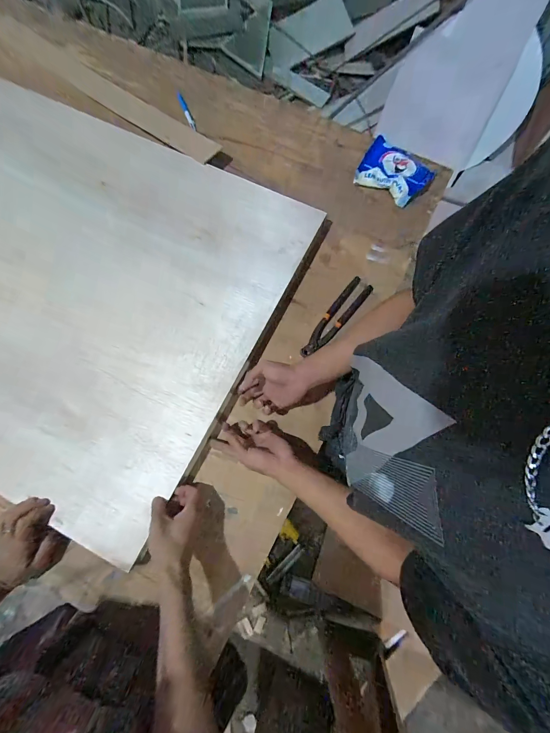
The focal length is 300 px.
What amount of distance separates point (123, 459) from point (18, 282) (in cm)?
44.4

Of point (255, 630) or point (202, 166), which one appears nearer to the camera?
point (202, 166)

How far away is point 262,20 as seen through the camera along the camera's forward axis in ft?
5.02

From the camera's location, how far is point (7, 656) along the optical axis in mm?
415

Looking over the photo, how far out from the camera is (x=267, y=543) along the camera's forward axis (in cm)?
54.3

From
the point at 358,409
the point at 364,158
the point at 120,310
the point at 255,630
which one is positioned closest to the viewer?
the point at 358,409

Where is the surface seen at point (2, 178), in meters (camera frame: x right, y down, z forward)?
(-0.633, -0.437, 0.693)

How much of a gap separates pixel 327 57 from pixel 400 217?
1.61m

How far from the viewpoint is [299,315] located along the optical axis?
660mm

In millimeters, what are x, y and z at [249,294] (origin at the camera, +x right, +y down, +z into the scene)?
(-54, -150, 624)

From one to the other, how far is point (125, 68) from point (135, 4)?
5.544 feet

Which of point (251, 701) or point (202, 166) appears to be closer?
point (202, 166)

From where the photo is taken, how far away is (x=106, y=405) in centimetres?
57.5

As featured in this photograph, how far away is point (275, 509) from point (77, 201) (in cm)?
80.1

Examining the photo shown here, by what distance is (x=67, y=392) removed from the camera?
1.905ft

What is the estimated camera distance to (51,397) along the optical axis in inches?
22.76

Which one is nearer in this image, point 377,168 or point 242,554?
point 242,554

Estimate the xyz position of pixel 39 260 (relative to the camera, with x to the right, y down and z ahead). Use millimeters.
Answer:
(-513, -230, 651)

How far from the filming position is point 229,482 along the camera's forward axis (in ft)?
1.89

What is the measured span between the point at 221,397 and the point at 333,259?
401 millimetres

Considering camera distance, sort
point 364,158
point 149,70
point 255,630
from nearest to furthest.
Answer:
1. point 364,158
2. point 149,70
3. point 255,630

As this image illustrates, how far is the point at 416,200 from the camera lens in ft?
2.34

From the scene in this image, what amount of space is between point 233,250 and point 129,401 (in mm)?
376
